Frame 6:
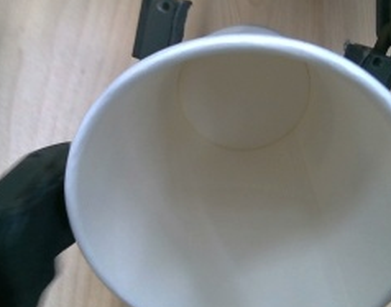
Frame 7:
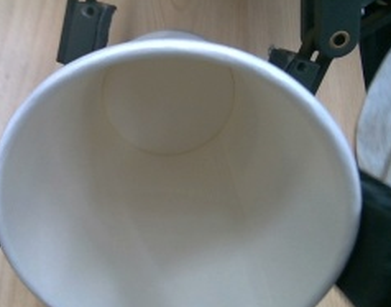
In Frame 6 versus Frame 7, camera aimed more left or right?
Left.
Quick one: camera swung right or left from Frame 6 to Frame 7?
Right.
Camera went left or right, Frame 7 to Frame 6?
Left.
